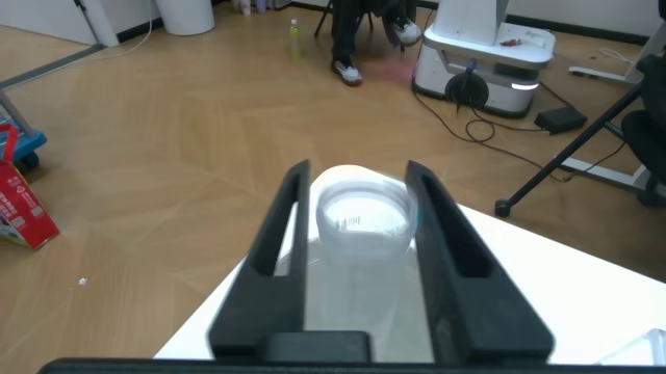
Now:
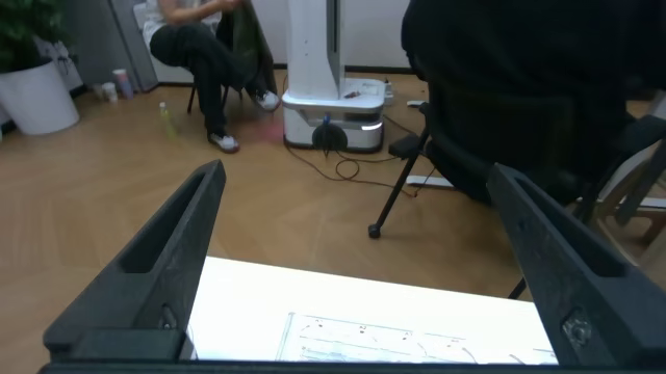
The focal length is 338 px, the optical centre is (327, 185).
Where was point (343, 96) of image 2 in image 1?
[500, 42]
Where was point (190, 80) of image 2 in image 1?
[324, 4]
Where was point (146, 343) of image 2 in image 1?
on the gripper
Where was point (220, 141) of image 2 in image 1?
[343, 71]
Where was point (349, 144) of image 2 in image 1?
[488, 103]
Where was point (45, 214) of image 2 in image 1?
[174, 109]
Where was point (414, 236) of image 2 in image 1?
[552, 227]
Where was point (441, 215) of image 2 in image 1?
[594, 212]
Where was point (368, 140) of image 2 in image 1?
[514, 102]
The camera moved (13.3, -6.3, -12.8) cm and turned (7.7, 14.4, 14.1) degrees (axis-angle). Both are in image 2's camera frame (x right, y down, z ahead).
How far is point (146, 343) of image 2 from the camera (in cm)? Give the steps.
Same point in image 1: it moves with the camera, so can't triangulate
Estimated depth: about 8.0 cm
